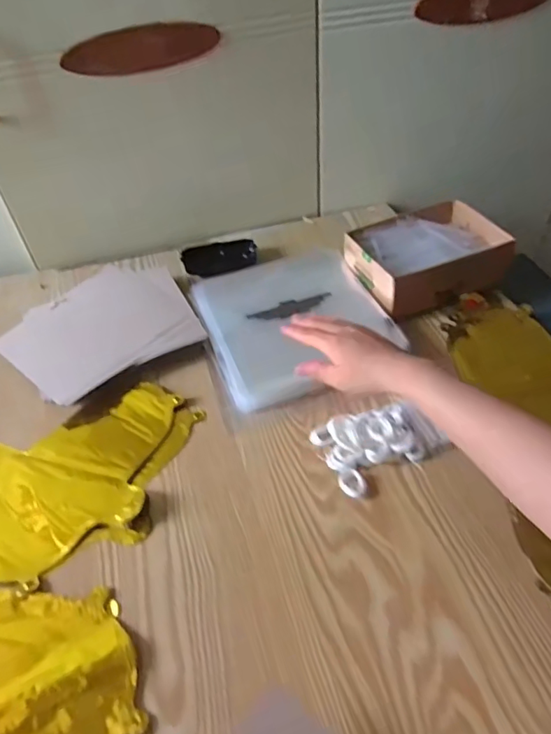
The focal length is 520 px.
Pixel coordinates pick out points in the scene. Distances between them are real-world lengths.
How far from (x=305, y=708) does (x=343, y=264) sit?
53.5 cm

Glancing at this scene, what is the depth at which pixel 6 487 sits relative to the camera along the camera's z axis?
0.537m

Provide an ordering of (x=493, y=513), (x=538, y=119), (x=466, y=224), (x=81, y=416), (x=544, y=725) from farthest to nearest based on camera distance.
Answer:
(x=538, y=119) → (x=466, y=224) → (x=81, y=416) → (x=493, y=513) → (x=544, y=725)

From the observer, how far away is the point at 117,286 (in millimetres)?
714

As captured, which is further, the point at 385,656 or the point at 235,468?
the point at 235,468

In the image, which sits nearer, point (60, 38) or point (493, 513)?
point (493, 513)

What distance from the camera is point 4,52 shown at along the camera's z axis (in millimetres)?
598

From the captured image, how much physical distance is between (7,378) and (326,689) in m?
0.507

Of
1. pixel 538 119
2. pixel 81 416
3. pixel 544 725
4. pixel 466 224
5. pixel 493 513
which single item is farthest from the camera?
pixel 538 119

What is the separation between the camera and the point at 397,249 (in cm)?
68.7

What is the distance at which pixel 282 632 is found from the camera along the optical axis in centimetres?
42.8

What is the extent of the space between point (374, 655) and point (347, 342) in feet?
0.872

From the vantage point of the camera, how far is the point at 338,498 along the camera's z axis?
506 mm

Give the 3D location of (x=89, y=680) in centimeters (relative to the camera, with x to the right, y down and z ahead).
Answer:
(-14.6, 24.6, 40.6)

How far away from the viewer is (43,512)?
0.511 m

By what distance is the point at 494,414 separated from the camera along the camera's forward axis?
0.375 meters

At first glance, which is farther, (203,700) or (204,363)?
(204,363)

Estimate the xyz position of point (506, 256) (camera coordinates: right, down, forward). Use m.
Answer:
(0.300, -0.143, 0.671)

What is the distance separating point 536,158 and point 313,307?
0.638 meters

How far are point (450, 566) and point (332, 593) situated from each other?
10.8 centimetres

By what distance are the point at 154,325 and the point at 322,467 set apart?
29.2 cm

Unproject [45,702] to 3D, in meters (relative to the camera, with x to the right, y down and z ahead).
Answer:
(-0.178, 0.260, 0.400)

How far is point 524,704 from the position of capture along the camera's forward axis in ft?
1.267
